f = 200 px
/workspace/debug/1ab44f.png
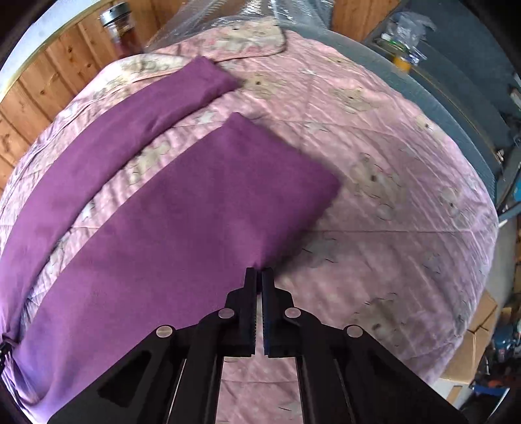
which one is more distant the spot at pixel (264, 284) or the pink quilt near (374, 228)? pink quilt near (374, 228)
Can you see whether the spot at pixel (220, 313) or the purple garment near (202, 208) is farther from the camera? purple garment near (202, 208)
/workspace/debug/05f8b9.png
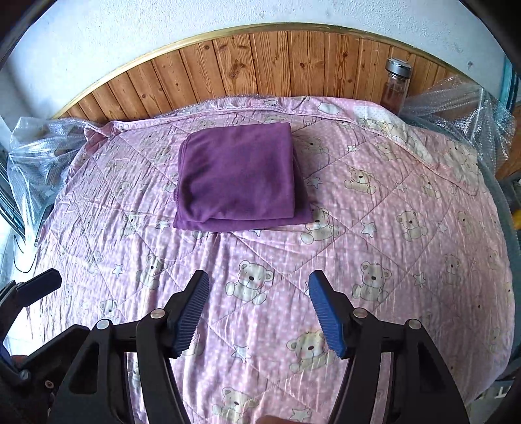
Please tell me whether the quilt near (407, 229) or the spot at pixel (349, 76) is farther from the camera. spot at pixel (349, 76)
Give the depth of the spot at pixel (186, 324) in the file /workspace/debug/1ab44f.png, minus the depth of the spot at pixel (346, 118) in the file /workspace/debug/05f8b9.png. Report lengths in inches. -10.5
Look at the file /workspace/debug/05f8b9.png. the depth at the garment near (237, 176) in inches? 11.2
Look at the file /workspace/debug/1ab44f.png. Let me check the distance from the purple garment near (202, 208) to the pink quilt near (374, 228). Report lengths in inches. 5.6
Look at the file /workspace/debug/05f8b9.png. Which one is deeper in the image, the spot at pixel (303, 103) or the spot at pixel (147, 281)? spot at pixel (303, 103)
